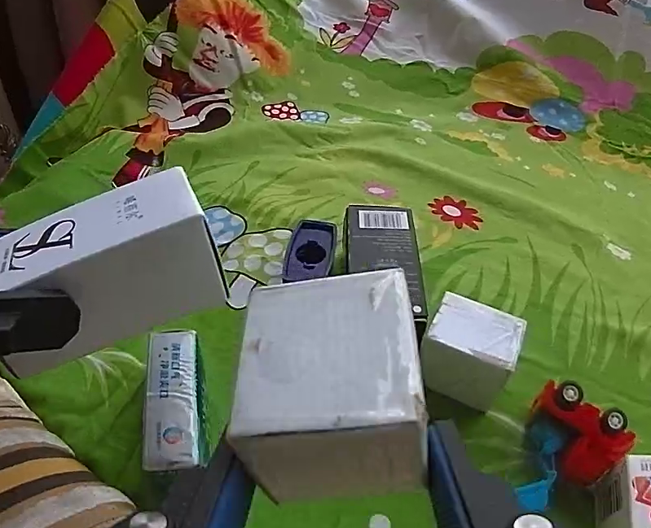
Say which is more distant from the camera: the blue case at (306, 253) or point (530, 442).
Answer: blue case at (306, 253)
Seen from the camera, which is farther off, the red toy car at (580, 427) or the black box at (384, 241)?
Answer: black box
Give me the range from the camera to the silver cube box at (327, 380). (Unit: inches) Just the number.
Answer: 3.9
Quick one: depth of the small silver box at (471, 350), in inches? Just the number.
Answer: 8.6
Which of these two is further from the camera: point (527, 402), the white tube box at (173, 399)?
Answer: point (527, 402)
